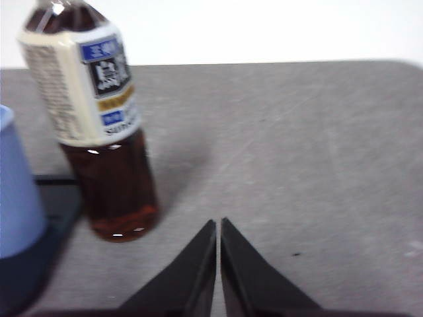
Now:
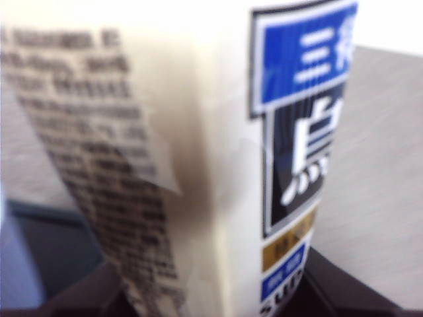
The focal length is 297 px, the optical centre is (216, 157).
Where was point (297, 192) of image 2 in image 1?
moved
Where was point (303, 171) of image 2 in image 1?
moved
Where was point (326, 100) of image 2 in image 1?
moved
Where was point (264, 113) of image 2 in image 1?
moved
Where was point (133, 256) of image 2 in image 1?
on the gripper
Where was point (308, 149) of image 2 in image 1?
moved
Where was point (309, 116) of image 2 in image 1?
moved
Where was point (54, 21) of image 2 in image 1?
out of view
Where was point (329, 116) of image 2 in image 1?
moved
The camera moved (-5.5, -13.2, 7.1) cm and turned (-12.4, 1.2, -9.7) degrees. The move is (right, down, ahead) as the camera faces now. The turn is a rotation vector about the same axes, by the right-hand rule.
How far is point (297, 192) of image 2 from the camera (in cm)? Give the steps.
Same point in image 1: it moved, so can't triangulate
Depth by eye ≈ 6.5 cm
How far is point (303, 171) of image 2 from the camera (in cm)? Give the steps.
Same point in image 1: it moved, so can't triangulate
Depth by eye ≈ 6.3 cm
